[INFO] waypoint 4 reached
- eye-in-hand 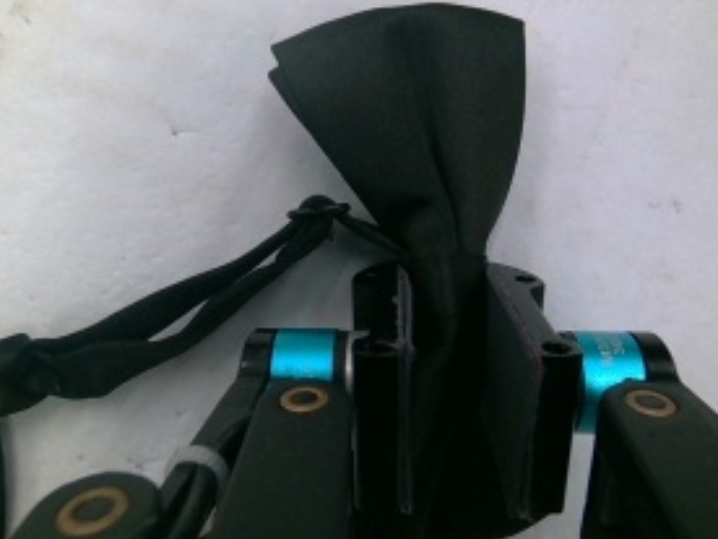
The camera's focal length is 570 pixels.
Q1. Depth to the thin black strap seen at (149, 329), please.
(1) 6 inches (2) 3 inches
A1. 2

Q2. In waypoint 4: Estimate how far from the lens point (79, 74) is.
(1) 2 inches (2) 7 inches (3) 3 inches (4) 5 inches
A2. 4

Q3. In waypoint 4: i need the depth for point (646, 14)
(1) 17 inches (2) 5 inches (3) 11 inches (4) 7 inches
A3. 2

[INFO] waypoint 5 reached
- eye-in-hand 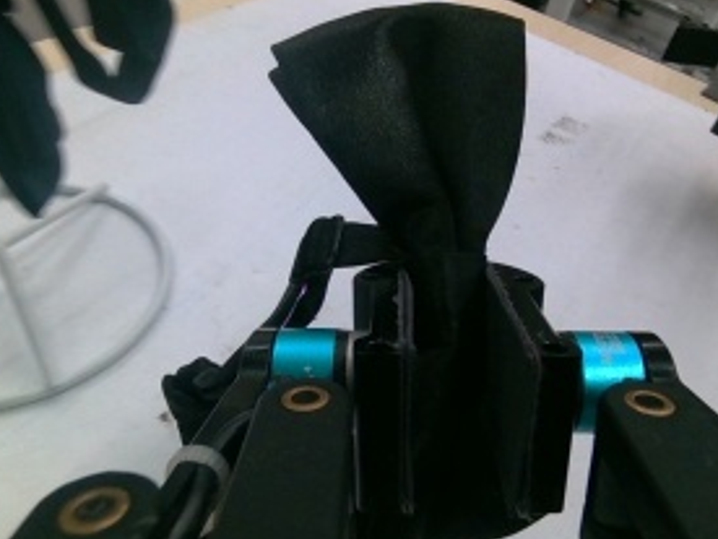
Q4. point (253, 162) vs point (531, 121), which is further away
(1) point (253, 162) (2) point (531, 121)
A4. 2

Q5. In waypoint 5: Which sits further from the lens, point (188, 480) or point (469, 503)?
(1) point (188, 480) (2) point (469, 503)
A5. 2

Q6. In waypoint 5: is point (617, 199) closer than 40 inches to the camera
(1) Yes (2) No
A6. 1

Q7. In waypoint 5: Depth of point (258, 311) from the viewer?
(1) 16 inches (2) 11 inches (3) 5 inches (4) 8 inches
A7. 2

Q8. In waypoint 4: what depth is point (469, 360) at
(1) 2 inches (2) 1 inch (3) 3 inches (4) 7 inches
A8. 3

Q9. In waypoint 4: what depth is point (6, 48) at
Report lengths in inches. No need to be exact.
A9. 5 inches

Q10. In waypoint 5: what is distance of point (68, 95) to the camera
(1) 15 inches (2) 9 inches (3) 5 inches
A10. 1

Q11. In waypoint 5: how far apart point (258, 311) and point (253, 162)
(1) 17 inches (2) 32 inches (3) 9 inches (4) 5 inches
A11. 4

